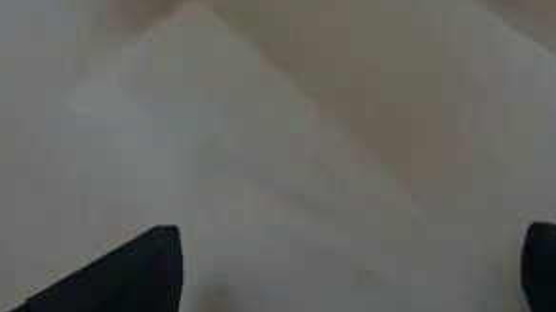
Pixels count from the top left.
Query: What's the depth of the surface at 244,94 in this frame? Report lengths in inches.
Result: 4.6 inches
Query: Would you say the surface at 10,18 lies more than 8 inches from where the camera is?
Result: no
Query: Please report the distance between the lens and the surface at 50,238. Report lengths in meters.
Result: 0.113 meters
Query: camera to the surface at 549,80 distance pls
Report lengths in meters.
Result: 0.107 meters
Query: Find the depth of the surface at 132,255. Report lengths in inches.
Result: 3.6 inches
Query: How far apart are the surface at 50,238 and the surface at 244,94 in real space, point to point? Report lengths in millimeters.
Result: 44 millimeters
